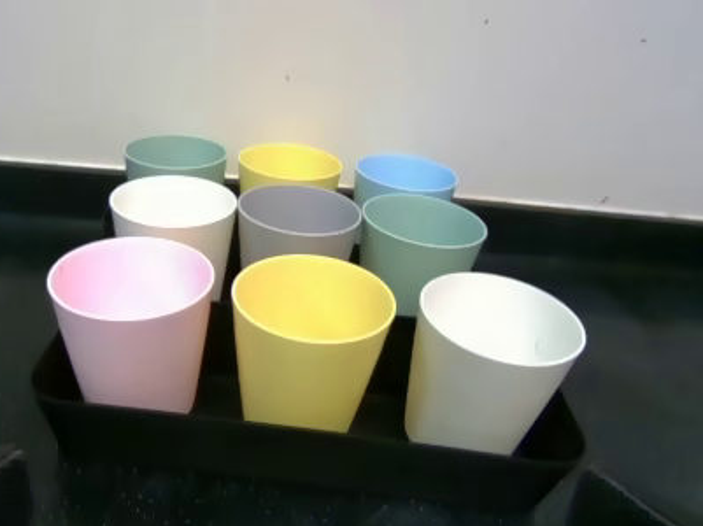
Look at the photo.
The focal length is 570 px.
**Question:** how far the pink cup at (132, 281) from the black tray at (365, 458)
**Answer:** The real-world distance between the pink cup at (132, 281) and the black tray at (365, 458) is approximately 14.6 cm.

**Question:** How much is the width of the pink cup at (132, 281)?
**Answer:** Edge to edge, the pink cup at (132, 281) spans 6.8 cm.

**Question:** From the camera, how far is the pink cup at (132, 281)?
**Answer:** The distance from the camera to the pink cup at (132, 281) is 29.5 cm.

